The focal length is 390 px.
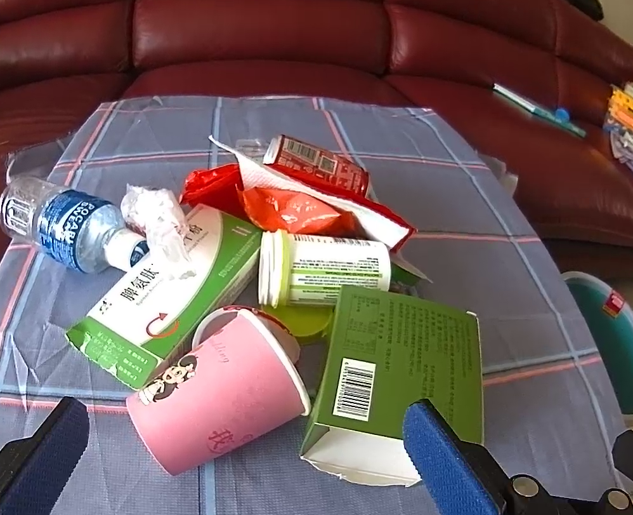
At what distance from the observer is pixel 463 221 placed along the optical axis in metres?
0.422

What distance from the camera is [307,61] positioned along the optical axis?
38.12 inches

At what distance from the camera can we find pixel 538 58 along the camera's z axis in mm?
1121

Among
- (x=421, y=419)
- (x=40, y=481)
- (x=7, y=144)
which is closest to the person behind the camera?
(x=40, y=481)

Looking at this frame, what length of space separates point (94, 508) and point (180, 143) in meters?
0.418

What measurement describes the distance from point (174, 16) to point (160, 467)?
1.057 meters

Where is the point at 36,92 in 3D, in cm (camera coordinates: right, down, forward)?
(-63.8, -42.2, 69.6)

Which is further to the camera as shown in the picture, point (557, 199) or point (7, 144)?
point (557, 199)

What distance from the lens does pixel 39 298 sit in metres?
0.265

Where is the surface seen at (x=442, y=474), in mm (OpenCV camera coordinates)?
(34, 52, 83)

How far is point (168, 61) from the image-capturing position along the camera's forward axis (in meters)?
0.880

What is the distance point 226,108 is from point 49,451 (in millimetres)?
555

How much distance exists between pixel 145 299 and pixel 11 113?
2.258 feet

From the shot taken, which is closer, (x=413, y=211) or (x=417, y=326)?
(x=417, y=326)

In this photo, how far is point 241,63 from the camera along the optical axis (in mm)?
891

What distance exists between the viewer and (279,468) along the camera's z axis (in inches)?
8.37

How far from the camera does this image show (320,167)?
0.345m

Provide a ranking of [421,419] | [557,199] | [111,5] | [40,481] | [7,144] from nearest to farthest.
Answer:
1. [40,481]
2. [421,419]
3. [7,144]
4. [557,199]
5. [111,5]

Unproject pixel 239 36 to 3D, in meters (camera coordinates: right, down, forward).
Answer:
(-0.174, -0.587, 0.900)

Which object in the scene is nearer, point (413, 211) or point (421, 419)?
point (421, 419)

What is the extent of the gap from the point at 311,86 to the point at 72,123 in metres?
0.510

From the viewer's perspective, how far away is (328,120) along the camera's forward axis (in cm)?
55.5

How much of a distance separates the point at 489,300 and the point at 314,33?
89.6 centimetres
